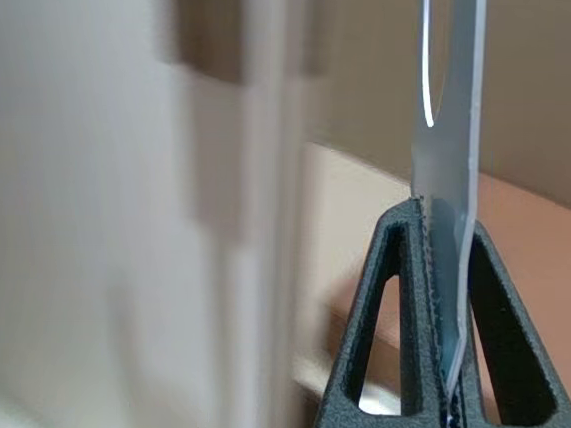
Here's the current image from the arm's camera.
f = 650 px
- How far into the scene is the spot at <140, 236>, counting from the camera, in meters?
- About 0.724 meters.
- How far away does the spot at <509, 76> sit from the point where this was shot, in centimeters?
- About 97.0 centimeters.
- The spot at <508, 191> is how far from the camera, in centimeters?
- About 97.9 centimeters.
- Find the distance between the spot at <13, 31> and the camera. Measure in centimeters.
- About 70.5 centimeters.
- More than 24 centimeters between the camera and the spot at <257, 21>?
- Yes.
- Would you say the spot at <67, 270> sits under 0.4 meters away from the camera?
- No.
